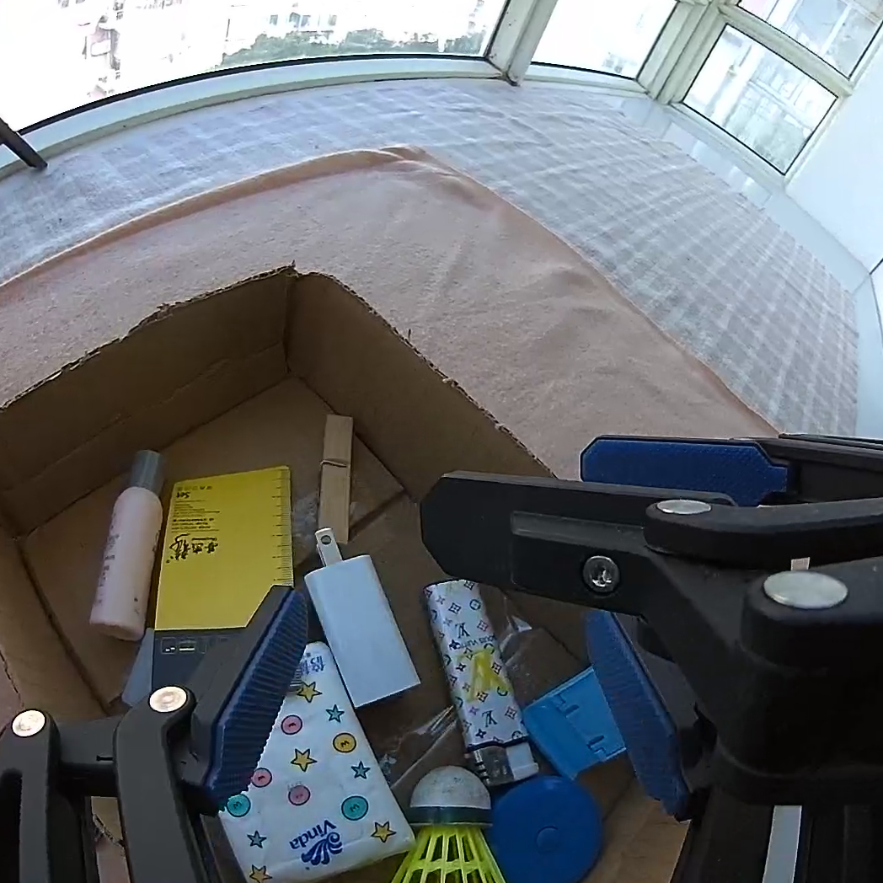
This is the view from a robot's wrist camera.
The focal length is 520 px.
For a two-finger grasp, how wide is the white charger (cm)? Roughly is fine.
2 cm
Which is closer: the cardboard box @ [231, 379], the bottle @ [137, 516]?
the bottle
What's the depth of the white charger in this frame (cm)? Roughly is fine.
16 cm
